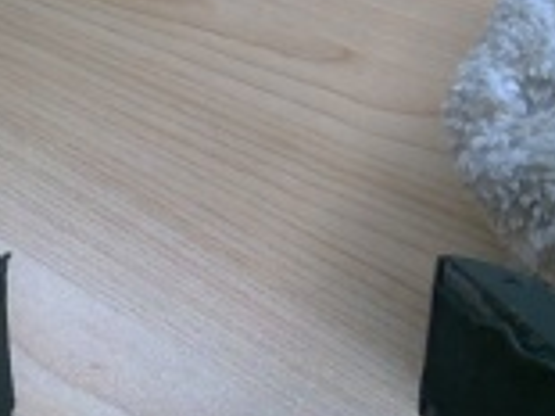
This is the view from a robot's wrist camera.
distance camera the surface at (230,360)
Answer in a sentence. Looking through the camera, the surface at (230,360) is about 15.8 cm away.
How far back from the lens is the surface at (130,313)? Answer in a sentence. The distance from the camera to the surface at (130,313) is 16.4 cm.
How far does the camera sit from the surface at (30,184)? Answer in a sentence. The surface at (30,184) sits 18.4 cm from the camera.
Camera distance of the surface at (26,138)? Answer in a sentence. The camera's distance to the surface at (26,138) comes out to 19.2 cm.
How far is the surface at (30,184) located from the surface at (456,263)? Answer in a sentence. As the crow flies, the surface at (30,184) to the surface at (456,263) is 11.8 cm.
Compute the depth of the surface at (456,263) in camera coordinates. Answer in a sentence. The surface at (456,263) sits 10.0 cm from the camera.
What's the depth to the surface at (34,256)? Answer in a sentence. From where the picture was taken, the surface at (34,256) is about 17.1 cm away.
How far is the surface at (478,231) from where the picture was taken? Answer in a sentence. The surface at (478,231) sits 17.9 cm from the camera.
